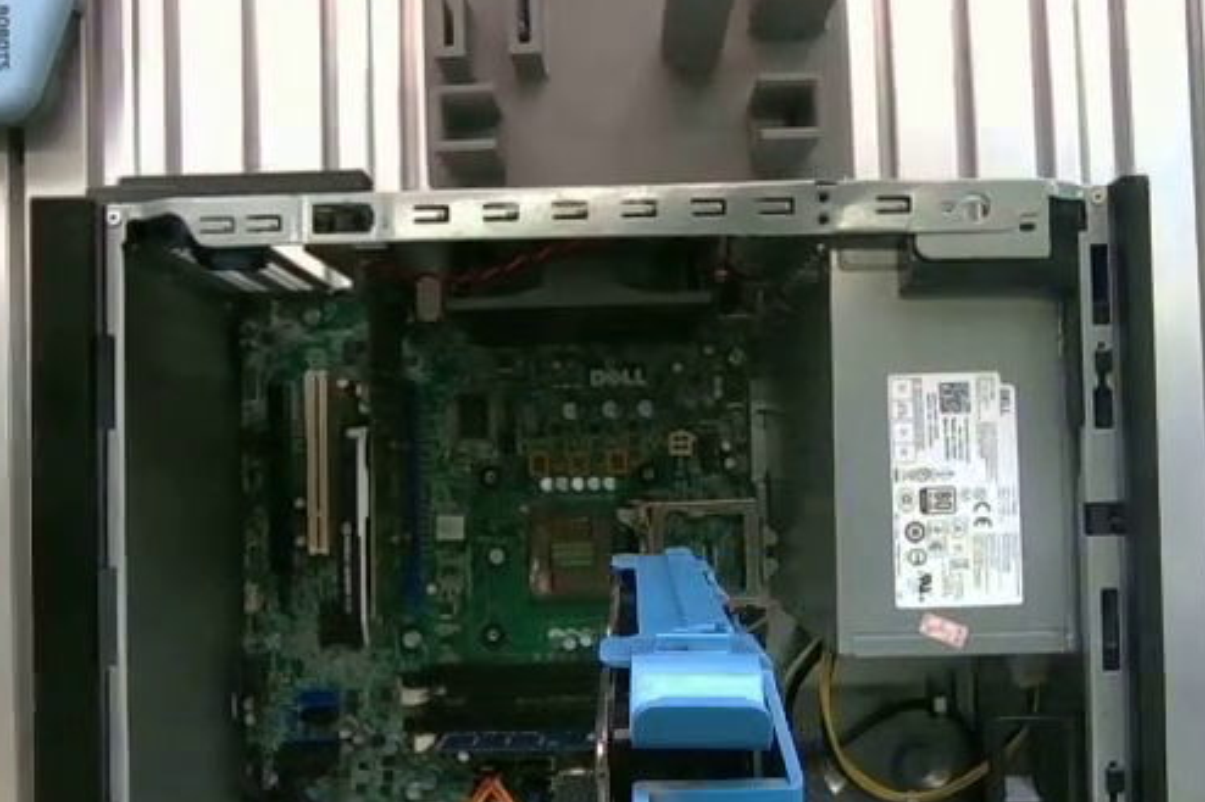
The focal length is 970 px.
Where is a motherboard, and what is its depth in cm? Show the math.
Pixel: (447, 486)
Opposite edges: (246, 550), (763, 547)
Apparent size = √((763 - 246)² + (550 - 547)²) = 517 px
Actual size ≈ 24.3 cm
Depth = focal length · actual size / apparent size = 970 · 24.3 / 517 = 45.6 cm
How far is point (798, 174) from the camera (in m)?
0.478
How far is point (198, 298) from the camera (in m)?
0.423
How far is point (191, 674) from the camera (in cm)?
38.3
